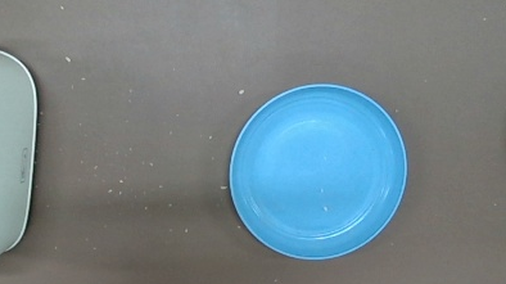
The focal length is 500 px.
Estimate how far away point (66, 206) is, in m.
0.590
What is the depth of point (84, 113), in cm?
56.6
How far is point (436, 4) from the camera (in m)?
0.541
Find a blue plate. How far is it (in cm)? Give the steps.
Position in the image: (319, 157)
Edge pixels: (230, 172), (406, 172)
Span in the image = 406 − 230 = 176 px
Physical span ≈ 19.9 cm
Distance = focal length × physical span ÷ span in the image = 500 × 19.9 ÷ 176 = 56.5 cm
